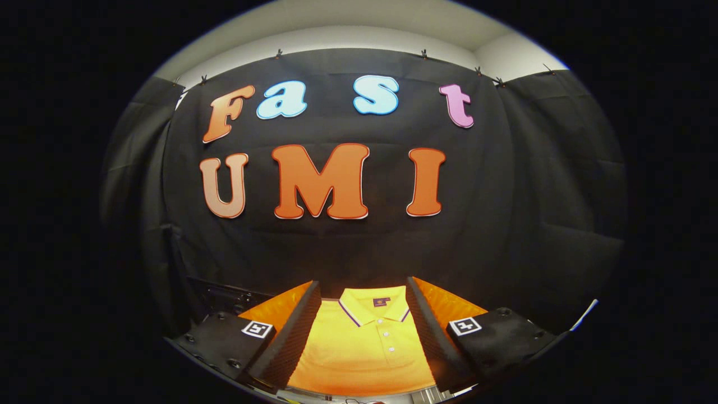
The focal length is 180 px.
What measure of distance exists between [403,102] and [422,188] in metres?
0.458

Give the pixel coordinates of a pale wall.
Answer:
(347, 42)

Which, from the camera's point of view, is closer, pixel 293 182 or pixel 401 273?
pixel 293 182

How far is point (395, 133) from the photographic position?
2.274 feet

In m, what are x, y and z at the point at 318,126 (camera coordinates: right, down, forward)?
(-0.187, -0.367, 0.657)

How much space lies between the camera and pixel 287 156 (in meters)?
0.654

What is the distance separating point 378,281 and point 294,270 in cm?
39.3

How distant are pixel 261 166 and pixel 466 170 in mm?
920

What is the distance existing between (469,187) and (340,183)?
1.961 feet

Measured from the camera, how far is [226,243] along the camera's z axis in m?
0.672

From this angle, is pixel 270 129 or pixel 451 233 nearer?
pixel 270 129

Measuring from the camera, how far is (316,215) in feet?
2.289

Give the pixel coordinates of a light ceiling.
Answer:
[337, 17]

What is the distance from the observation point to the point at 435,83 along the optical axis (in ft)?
2.236

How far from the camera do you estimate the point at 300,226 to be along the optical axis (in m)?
0.700

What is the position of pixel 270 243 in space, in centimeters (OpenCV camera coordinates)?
(-40.7, 19.4, 69.5)

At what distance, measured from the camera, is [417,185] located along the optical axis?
0.729 metres

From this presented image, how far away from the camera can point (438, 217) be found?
76.0 centimetres

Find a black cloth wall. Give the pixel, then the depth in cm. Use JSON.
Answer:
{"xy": [505, 224], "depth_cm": 81.8}
